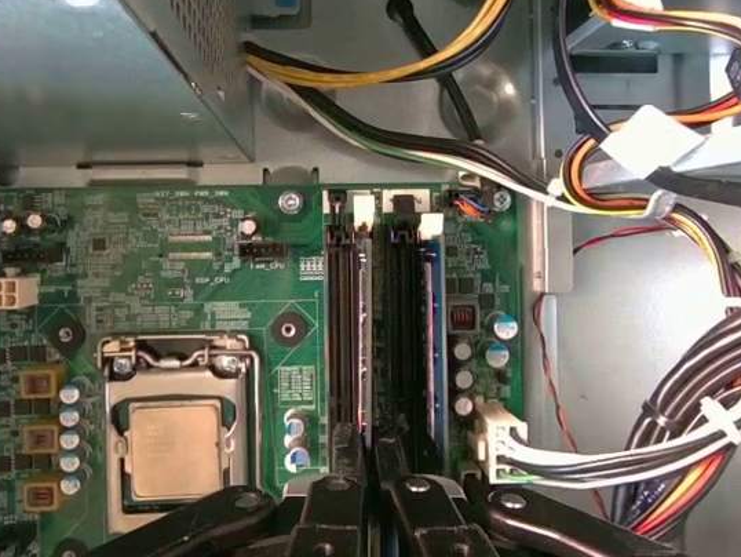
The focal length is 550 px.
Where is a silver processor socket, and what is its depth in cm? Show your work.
Location: (172, 448)
Edges: (107, 435), (259, 428)
Span in pixels = √((259 - 107)² + (435 - 428)²) = 152 px
True span ≈ 5.0 cm
Depth = focal length × true span / span in pixels = 550 × 5.0 / 152 = 18.1 cm
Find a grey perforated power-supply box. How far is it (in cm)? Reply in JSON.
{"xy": [61, 19], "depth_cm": 6.6}
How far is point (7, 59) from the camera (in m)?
0.081
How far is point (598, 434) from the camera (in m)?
0.207
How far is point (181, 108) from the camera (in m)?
0.113
